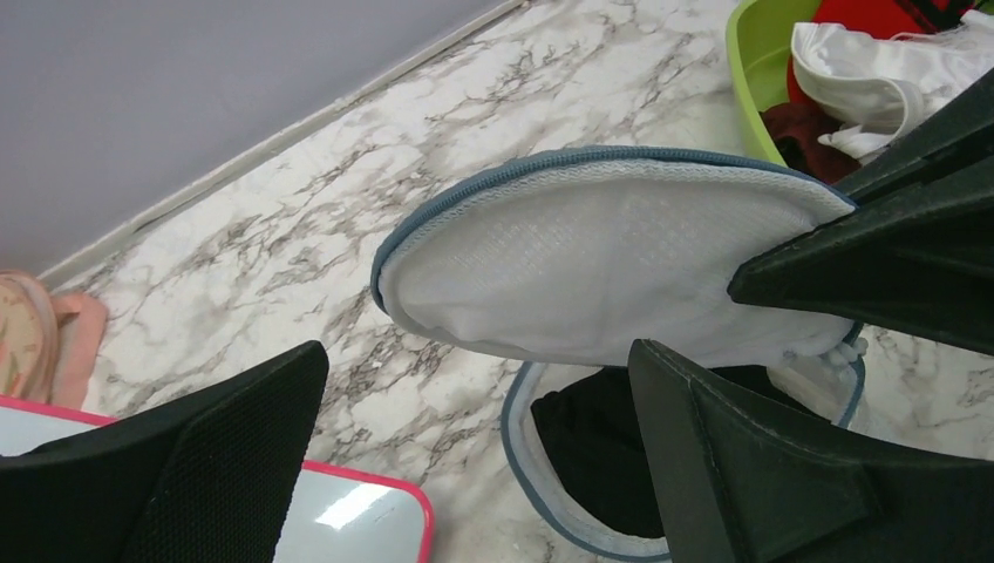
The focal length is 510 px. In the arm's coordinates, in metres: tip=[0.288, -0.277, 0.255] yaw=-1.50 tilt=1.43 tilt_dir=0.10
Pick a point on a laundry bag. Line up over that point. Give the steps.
Laundry bag: at (571, 257)
Where the gripper would land: (547, 494)
Gap right in the image ≈ 0.029 m
Gap up in the image ≈ 0.018 m
Image right, in the arm's axes = (cos(yaw), sin(yaw)) = (cos(-1.50), sin(-1.50)) = (0.071, -0.997)
Image up, in the arm's axes = (-sin(yaw), cos(yaw)) = (0.997, 0.071)
Move = gap right × image right + gap up × image up = 0.029 × (0.071, -0.997) + 0.018 × (0.997, 0.071) = (0.020, -0.028) m
Goal = tip + move = (0.288, -0.277) + (0.020, -0.028) = (0.308, -0.305) m
Distance to move = √(0.020² + (-0.028)²) = 0.034 m
Lined up before the move (within 0.02 m)? 0.034 ≥ 0.02, so no
